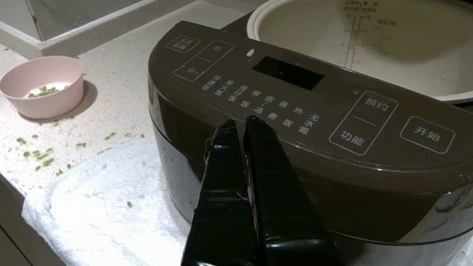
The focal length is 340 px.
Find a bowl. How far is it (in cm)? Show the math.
Pixel: (47, 101)
Endpoints: (5, 97), (83, 79)
Apparent span = sqrt((83 - 5)^2 + (97 - 79)^2) = 80 px
Real span: about 12.2 cm
Distance from the camera = focal length * real span / apparent span = 340 * 12.2 / 80 = 51.9 cm
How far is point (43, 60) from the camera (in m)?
0.544
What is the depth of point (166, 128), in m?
0.225
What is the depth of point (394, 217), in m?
0.159
